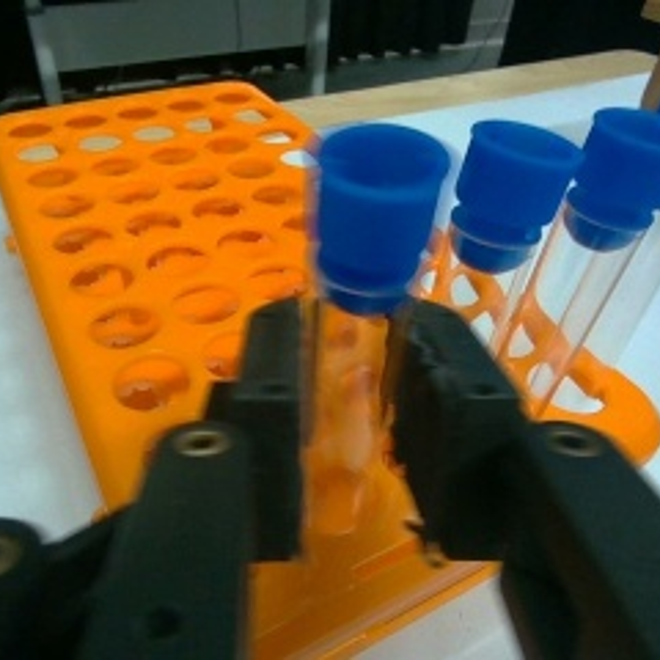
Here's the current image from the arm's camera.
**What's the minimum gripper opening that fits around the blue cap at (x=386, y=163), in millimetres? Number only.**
11

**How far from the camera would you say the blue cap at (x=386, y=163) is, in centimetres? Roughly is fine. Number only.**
6

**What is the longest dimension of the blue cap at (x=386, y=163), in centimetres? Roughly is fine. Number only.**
2

